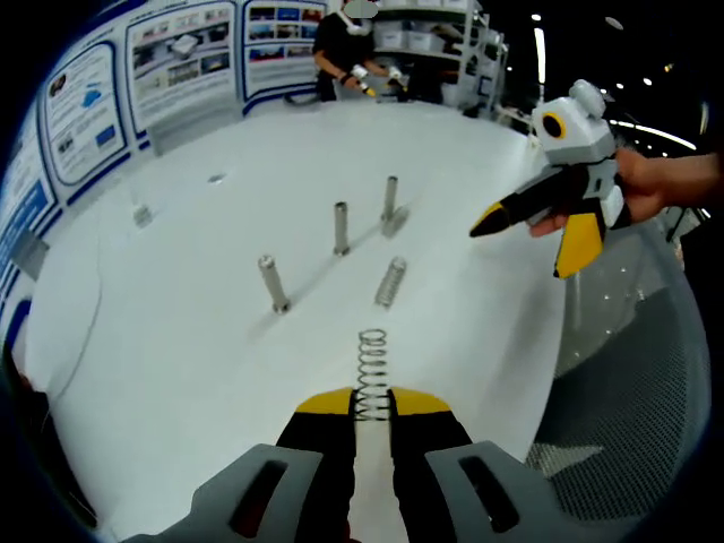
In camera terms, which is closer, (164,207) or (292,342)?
(292,342)

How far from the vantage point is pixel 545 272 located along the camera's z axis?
0.251m

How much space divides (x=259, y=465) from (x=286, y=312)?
0.527 ft

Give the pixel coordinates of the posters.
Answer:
(170, 55)

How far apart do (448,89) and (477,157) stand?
1889mm

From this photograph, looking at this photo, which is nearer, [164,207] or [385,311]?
[385,311]

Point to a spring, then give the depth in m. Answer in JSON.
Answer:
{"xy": [371, 364], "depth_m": 0.172}

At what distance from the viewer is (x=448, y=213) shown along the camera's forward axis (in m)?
0.317

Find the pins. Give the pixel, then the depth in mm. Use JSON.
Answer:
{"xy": [342, 226], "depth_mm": 223}

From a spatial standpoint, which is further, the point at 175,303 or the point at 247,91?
the point at 247,91

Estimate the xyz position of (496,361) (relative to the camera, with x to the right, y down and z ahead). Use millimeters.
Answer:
(111, 72, 175)

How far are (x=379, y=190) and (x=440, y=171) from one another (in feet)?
0.531

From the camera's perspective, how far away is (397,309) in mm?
208

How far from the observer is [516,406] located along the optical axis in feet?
0.481

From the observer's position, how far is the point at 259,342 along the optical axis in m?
0.178

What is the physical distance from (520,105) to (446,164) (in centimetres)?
562.7

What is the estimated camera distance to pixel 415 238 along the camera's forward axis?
0.898 ft

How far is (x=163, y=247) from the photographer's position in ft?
0.807

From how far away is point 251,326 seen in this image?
18.7 cm

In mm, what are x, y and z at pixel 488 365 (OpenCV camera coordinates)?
(102, 75, 173)
